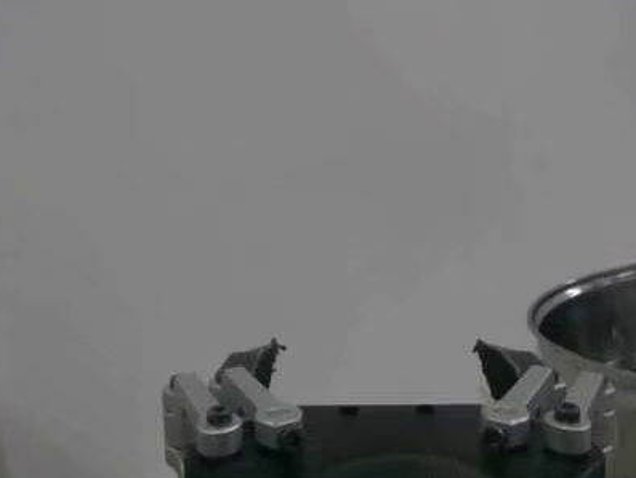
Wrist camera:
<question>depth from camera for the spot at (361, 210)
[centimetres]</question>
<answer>64.2 centimetres</answer>
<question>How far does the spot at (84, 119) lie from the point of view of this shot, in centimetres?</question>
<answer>62.9 centimetres</answer>
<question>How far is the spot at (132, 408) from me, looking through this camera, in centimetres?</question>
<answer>67.8 centimetres</answer>
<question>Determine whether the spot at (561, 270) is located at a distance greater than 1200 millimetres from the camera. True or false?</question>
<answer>false</answer>
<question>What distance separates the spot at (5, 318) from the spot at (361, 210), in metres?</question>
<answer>0.452 metres</answer>
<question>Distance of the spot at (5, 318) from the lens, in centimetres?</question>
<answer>66.2 centimetres</answer>
